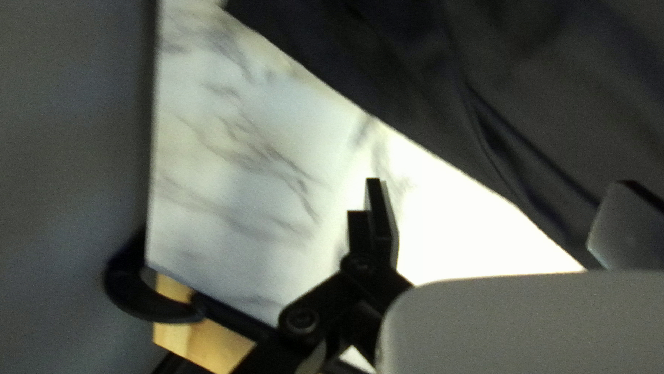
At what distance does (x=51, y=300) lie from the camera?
335 mm

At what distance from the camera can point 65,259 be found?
32.6 cm

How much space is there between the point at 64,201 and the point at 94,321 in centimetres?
19.1

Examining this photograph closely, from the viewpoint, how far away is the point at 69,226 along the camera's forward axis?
0.31 metres

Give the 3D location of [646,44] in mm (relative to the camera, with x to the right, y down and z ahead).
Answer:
(145, -70, 173)

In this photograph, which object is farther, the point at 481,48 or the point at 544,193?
the point at 544,193

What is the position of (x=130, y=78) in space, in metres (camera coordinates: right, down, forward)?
(-0.159, -0.092, 0.292)

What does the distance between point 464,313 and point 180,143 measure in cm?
28.3

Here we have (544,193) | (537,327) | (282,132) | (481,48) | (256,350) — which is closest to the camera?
(537,327)

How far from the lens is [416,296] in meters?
0.07

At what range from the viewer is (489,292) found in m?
0.07

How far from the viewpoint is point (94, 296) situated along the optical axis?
39.4 centimetres

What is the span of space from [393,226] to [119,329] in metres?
0.49

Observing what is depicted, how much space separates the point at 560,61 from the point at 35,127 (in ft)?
1.01

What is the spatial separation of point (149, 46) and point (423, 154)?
216mm

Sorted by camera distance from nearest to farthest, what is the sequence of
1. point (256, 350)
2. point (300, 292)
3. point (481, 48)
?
1. point (256, 350)
2. point (481, 48)
3. point (300, 292)

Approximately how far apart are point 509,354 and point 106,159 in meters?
0.34

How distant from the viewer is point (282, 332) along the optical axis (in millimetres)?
90

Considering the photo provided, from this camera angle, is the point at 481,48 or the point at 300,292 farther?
the point at 300,292

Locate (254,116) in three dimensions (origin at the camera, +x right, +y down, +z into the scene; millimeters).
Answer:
(-57, -57, 269)

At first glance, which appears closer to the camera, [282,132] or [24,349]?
[282,132]

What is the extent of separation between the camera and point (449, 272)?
0.29 m

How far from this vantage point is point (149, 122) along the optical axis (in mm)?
322
